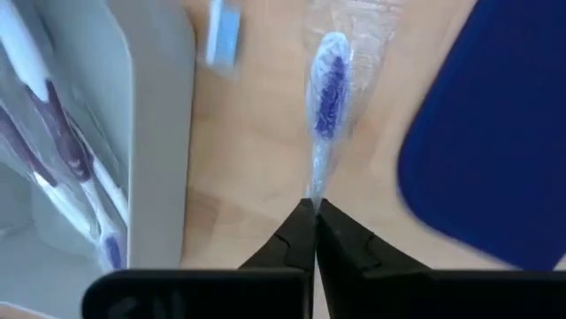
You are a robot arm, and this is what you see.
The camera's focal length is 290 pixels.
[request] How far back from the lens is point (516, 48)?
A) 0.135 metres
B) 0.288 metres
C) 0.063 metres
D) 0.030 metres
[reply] A)
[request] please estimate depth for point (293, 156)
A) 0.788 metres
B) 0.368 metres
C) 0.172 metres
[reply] C)
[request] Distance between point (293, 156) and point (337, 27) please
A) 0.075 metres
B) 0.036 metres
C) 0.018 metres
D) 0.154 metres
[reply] A)
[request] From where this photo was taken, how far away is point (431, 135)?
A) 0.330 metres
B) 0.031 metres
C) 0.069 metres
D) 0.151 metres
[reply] D)
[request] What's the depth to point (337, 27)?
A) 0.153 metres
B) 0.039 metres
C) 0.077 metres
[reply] A)
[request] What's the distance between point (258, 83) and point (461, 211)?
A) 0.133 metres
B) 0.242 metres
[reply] A)
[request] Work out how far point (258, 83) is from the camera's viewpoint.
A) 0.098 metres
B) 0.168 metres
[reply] B)
